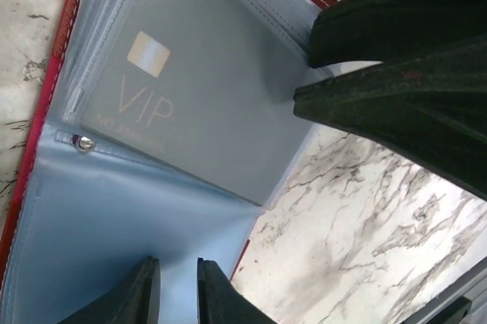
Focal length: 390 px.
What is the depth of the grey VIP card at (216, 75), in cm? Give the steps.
Actual size ≈ 5.4 cm
Endpoints: (175, 167), (246, 8)
Size in pixels = sqrt((246 - 175)^2 + (167 - 8)^2) = 174 px
Distance = focal length * actual size / size in pixels = 390 * 5.4 / 174 = 12.1 cm
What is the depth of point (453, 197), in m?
0.29
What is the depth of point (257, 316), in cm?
8.9
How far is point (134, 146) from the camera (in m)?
0.12
